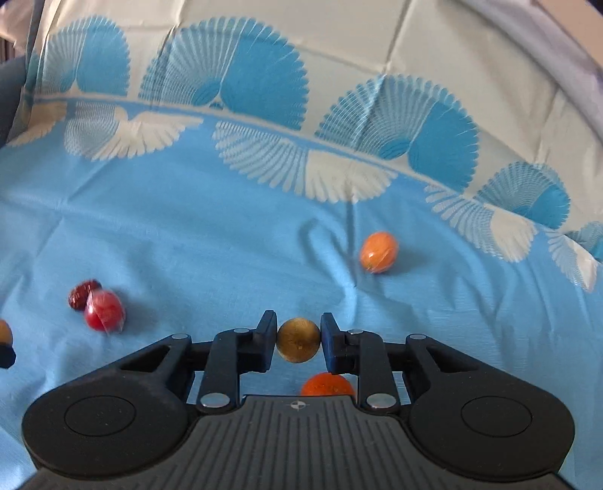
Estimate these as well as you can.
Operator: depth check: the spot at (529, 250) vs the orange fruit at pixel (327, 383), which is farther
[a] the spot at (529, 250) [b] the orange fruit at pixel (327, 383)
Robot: a
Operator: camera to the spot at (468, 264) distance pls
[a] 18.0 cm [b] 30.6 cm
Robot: b
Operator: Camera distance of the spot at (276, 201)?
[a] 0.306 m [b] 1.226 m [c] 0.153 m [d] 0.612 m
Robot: a
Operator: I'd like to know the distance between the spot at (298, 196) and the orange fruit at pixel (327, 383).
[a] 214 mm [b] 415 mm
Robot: a
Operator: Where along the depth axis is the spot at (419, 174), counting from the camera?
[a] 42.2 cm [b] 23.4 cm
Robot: a
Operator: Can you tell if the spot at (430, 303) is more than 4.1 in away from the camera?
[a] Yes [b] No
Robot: a
